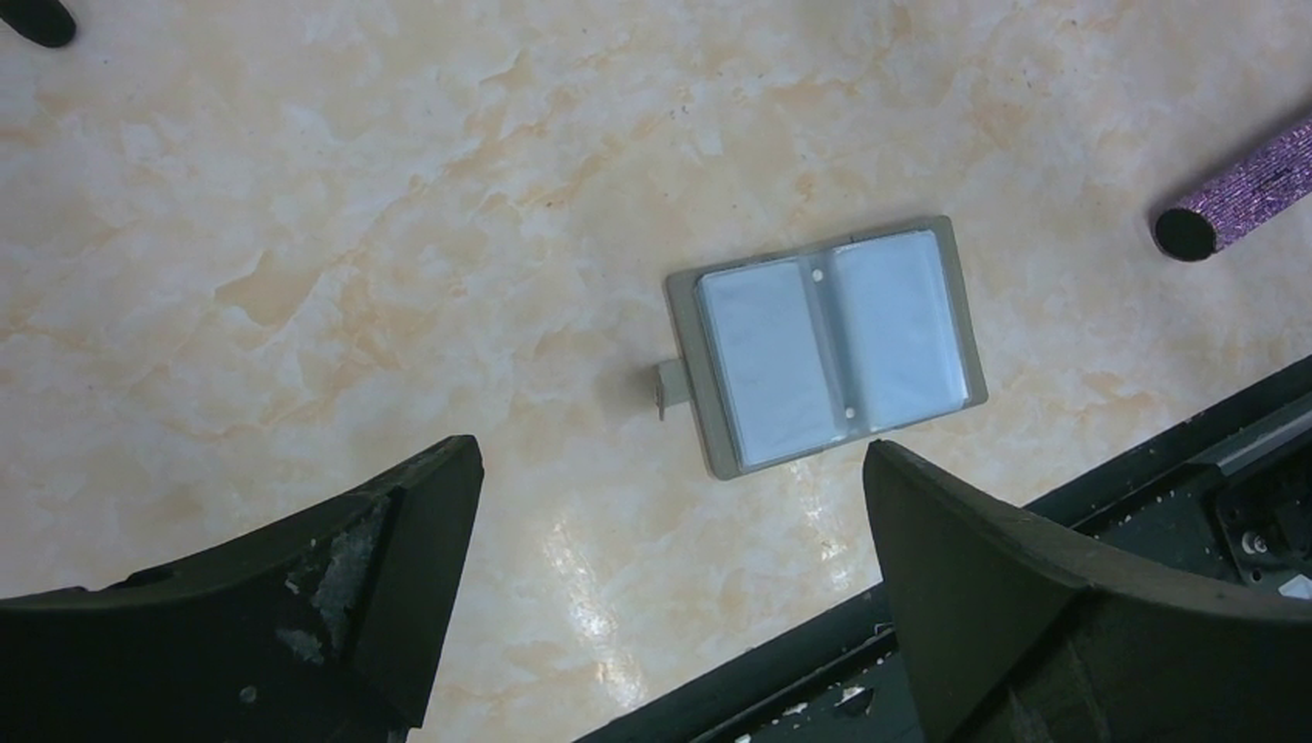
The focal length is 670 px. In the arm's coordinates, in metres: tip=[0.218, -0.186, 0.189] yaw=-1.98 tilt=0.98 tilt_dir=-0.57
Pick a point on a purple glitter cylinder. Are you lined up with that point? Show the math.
Purple glitter cylinder: pixel (1264, 184)
Where the gripper would land if it went straight down: (582, 443)
Offset right in the image ≈ 0.379 m
Offset up in the image ≈ 0.146 m
Image right, in the arm's axes = (cos(yaw), sin(yaw)) = (cos(-1.98), sin(-1.98)) = (-0.398, -0.917)
Image up, in the arm's axes = (-sin(yaw), cos(yaw)) = (0.917, -0.398)
Move = offset right · image right + offset up · image up = 0.379 · (-0.398, -0.917) + 0.146 · (0.917, -0.398) = (-0.017, -0.406) m
New position = tip + move = (0.218, -0.186) + (-0.017, -0.406) = (0.201, -0.592) m
Distance to move = √((-0.017)² + (-0.406)²) = 0.406 m
Lined up (within 0.02 m)? 0.406 ≥ 0.02, so no
